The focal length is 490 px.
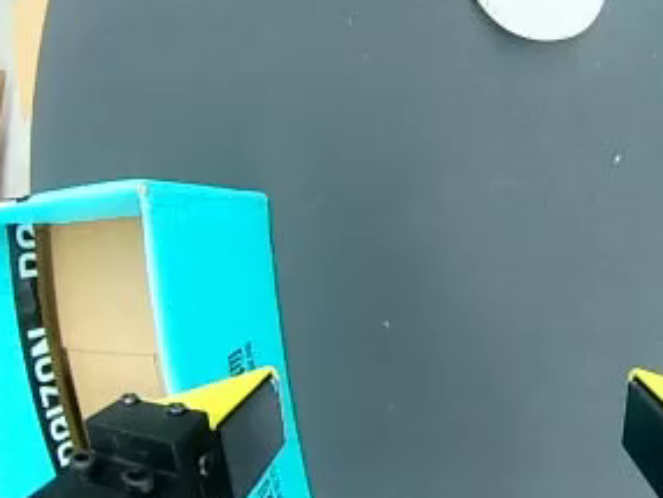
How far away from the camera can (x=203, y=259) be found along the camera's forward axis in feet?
0.786

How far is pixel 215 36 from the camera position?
331 mm

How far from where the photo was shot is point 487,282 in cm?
30.4

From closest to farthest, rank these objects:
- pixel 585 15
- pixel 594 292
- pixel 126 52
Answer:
pixel 585 15 → pixel 594 292 → pixel 126 52

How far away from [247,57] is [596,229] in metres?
0.266

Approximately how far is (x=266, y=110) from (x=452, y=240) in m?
0.153

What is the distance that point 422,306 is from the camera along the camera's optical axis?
1.032 feet

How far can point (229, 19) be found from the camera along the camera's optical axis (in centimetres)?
32.7

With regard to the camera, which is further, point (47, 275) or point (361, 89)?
point (47, 275)

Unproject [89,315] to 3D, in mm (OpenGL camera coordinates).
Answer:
(-204, -57, -372)

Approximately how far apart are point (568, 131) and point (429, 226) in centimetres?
11.1

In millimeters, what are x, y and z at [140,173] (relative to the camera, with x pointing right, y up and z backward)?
(-148, 53, -354)

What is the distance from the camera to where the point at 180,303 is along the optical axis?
212mm

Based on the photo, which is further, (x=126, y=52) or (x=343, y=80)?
(x=126, y=52)

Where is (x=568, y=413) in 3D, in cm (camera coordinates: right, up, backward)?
(15.7, -11.9, -30.0)

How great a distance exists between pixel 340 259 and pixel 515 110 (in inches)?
5.87

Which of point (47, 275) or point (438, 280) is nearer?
point (438, 280)

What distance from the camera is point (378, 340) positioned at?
1.062 feet

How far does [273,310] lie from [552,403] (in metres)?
0.199

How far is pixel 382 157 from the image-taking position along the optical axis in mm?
311

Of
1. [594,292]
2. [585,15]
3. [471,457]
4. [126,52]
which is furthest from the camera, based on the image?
[126,52]

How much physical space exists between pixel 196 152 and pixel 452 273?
19.7cm

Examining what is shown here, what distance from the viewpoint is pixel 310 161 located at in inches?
12.68
